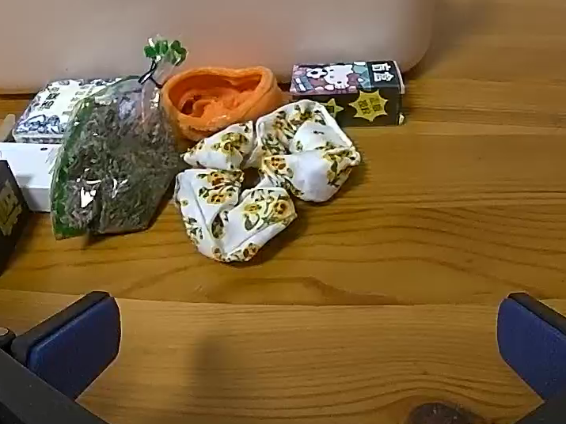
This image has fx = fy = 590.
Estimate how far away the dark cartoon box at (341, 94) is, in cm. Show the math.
Real size ≈ 5.1 cm
Edge pixels: (293, 96), (403, 92)
Apparent size = √((403 − 293)² + (96 − 92)²) = 110 px
Distance from the camera = focal length × real size ÷ apparent size = 590 × 5.1 ÷ 110 = 27.4 cm
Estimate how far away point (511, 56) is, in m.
0.330
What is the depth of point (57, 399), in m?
0.069
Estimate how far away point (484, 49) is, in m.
0.337
